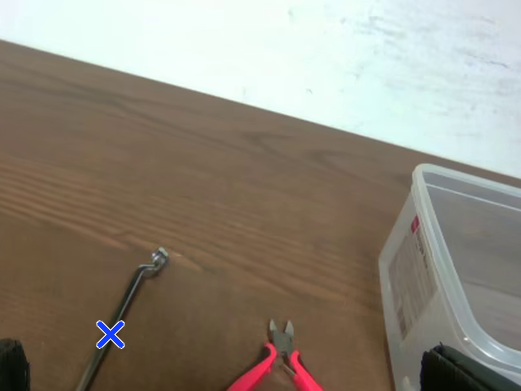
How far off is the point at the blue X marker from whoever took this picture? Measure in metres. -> 0.270
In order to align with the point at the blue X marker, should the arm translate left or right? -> left
